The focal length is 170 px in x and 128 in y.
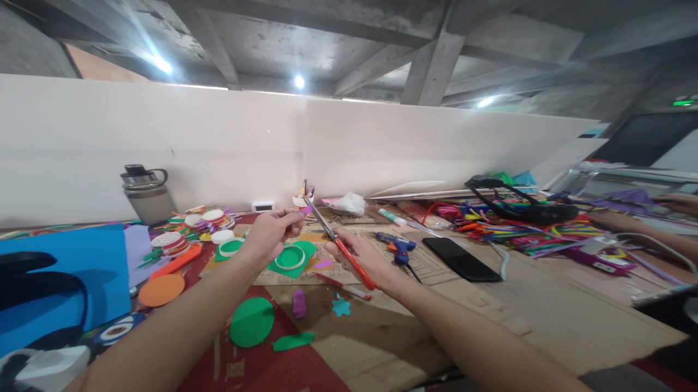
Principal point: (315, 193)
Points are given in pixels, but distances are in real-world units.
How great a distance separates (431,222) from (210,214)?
708 millimetres

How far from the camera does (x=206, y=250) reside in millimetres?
430

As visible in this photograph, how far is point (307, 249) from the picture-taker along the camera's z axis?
414 millimetres

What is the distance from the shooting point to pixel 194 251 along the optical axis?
1.358 feet

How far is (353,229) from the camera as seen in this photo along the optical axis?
0.54 meters

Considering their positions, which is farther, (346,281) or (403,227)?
(403,227)

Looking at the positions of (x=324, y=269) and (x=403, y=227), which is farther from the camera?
(x=403, y=227)

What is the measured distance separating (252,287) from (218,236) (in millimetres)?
200

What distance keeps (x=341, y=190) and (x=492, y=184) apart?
549mm

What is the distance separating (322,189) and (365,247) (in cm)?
41.3

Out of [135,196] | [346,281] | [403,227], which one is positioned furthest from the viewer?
[403,227]

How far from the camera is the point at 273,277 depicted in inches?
13.97

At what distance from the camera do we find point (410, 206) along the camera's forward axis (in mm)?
712

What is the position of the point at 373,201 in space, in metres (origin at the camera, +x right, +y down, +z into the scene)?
(0.262, 0.046, 0.775)

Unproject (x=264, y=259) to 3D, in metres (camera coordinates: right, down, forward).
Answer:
(-0.071, 0.120, 0.239)

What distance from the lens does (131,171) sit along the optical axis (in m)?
0.42

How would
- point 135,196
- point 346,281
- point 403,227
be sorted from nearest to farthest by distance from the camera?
point 346,281, point 135,196, point 403,227

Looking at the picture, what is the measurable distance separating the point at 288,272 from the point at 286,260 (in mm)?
30

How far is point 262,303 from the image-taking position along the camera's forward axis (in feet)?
0.99

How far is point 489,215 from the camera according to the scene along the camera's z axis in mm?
563

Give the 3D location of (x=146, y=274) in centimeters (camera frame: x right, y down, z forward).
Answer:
(-35.0, 22.1, 35.8)

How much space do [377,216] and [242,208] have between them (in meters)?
0.51
